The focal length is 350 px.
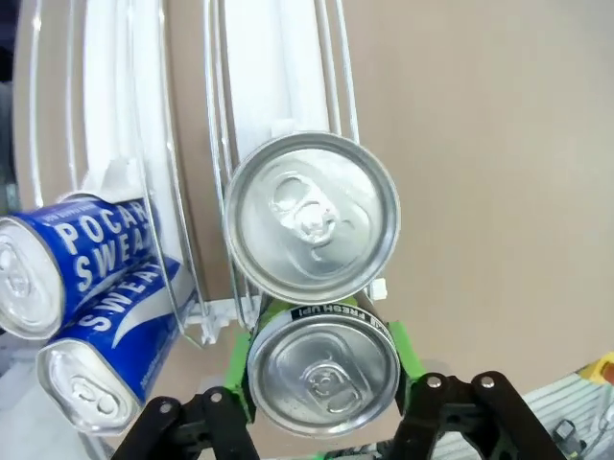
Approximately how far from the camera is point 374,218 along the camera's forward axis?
11.1cm

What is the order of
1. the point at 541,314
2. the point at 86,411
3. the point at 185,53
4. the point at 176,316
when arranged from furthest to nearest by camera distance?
the point at 541,314 > the point at 185,53 > the point at 176,316 > the point at 86,411

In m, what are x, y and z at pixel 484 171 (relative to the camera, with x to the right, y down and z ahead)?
(0.141, -0.064, 0.259)

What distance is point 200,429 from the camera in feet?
0.30

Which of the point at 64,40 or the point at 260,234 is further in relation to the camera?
the point at 64,40

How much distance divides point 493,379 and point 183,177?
8.79 inches

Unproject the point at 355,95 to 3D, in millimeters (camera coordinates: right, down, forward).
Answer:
(30, -111, 235)

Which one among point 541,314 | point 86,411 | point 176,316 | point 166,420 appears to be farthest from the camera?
point 541,314

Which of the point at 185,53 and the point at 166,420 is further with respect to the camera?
the point at 185,53

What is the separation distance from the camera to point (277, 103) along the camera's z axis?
22.6 cm

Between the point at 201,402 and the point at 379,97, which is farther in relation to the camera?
the point at 379,97

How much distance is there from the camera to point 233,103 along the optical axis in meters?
0.22

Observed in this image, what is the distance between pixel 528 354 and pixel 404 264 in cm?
19.0

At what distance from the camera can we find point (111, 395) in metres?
0.12

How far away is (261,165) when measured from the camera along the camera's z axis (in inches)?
4.25

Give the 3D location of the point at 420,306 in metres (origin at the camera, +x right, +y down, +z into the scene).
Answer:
(0.089, 0.049, 0.279)

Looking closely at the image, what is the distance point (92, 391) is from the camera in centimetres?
11.6

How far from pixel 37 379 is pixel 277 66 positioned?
23.5cm

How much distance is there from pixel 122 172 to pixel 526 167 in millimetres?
326

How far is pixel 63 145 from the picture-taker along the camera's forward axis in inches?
8.47

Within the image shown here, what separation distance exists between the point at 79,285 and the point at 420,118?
245mm

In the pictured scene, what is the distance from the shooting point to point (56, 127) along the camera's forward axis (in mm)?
211

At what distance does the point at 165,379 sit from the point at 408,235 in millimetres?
237
